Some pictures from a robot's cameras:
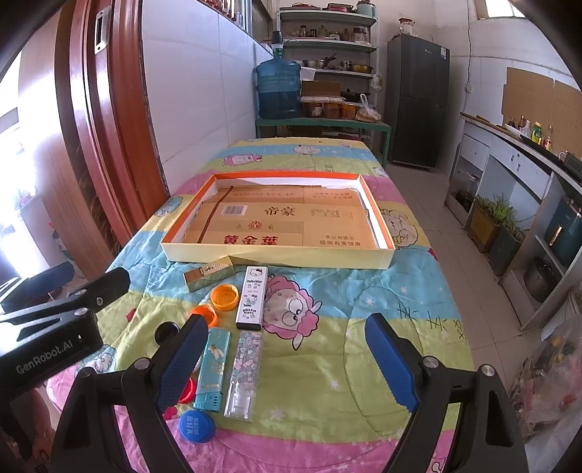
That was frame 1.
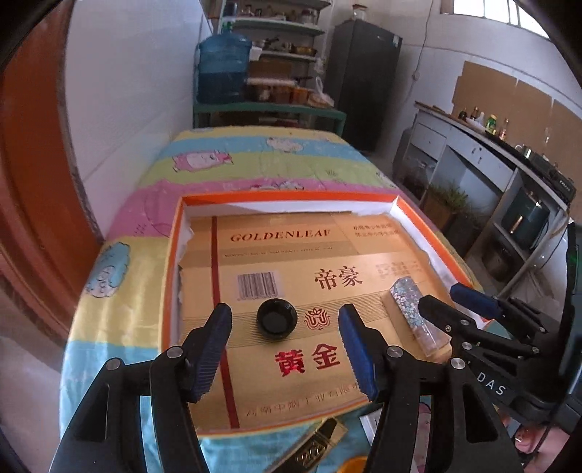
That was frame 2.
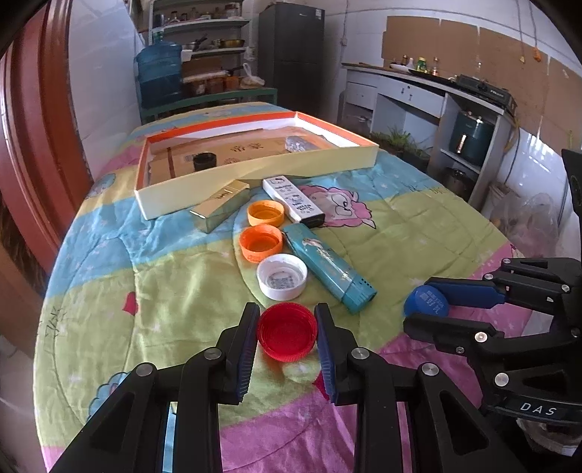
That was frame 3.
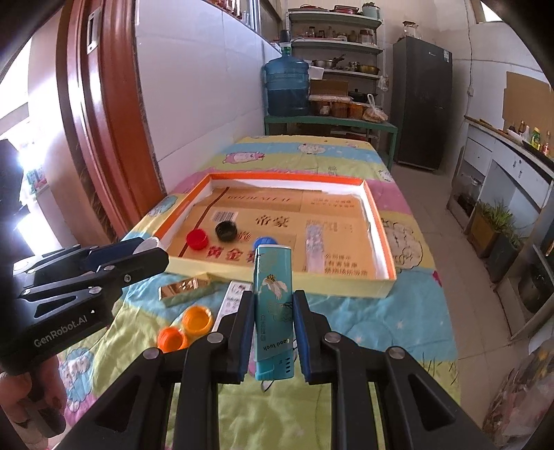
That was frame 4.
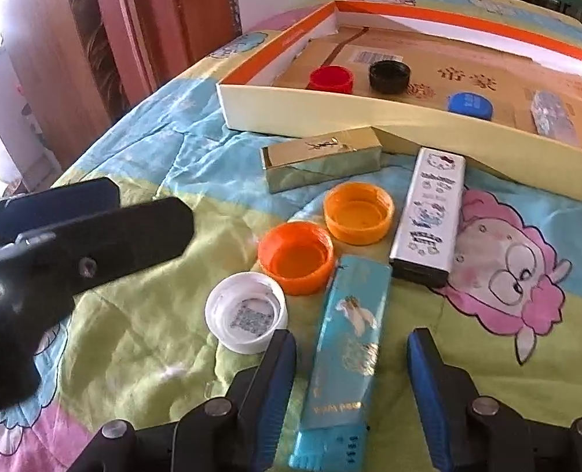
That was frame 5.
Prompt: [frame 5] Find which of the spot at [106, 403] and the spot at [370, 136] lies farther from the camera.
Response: the spot at [370, 136]

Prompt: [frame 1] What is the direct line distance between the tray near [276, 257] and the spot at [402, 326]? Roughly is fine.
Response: 0.16 m

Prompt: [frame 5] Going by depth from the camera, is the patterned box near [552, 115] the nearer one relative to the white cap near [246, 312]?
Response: no

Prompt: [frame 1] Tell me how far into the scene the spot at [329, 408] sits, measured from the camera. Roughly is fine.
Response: 0.14 m

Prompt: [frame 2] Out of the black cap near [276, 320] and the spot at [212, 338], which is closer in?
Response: the spot at [212, 338]

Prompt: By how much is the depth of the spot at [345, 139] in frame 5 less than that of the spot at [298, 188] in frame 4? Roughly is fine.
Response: 0.21 m

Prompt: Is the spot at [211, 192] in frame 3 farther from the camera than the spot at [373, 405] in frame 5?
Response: yes

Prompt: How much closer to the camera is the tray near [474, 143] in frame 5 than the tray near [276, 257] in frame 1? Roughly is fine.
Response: 0.10 m

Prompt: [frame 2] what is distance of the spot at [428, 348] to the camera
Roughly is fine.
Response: 0.16 m

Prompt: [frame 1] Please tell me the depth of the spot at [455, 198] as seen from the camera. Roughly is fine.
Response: 1.37 m

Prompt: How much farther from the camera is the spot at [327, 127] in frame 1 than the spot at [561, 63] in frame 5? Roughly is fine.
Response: 1.73 m

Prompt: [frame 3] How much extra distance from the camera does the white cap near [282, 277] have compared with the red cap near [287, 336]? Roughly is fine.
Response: 0.04 m

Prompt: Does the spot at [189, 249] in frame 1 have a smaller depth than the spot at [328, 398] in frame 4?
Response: no

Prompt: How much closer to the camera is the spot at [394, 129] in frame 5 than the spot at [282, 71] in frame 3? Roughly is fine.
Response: 1.75 m

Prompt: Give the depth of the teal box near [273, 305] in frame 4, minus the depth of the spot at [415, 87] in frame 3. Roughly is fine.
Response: -0.87 m

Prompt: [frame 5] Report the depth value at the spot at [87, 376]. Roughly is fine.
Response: 0.13 m

